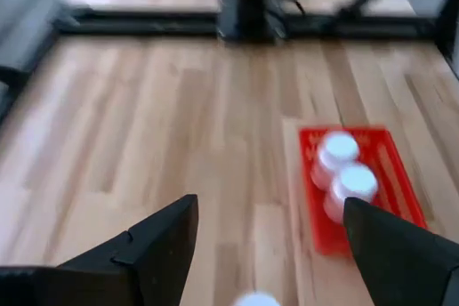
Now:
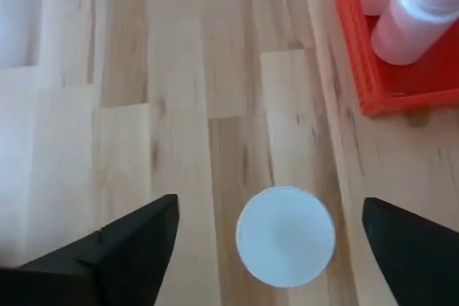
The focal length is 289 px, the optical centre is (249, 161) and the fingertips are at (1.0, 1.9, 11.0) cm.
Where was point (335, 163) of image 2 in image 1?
[297, 288]
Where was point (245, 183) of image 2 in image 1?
[237, 288]
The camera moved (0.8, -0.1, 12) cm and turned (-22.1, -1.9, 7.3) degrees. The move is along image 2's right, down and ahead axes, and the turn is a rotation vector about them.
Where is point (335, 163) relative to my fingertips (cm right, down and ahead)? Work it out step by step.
In image 1: (297, 288)
Lens distortion: small
Without the rotation = (297, 288) rotated by (22.1, 1.9, -7.3) degrees = (310, 163)
Parallax in x = 310 - 335 = -25 px
Pixels from centre = 310 - 249 = 61 px
Depth = (focal length * move right - pixels from centre * move ahead) / parallax = (289 * 0.8 - 61 * 12) / (-25) = (231.2 - 732) / (-25) = -500.8 / (-25) = 20.0 cm
Right of the camera = (x - centre x) * depth / focal length = (335 - 249) * 20.0 / 289 = 6.0 cm
Down from the camera = (y - centre y) * depth / focal length = (163 - 161) * 20.0 / 289 = 0.1 cm
From the fingertips = (right, down, depth) - fingertips = (6.0, 0.1, 20.0) - (1.0, 1.9, 11.0) = (5.0, -1.8, 9.0) cm
Would closing now pinch that exact spot? no
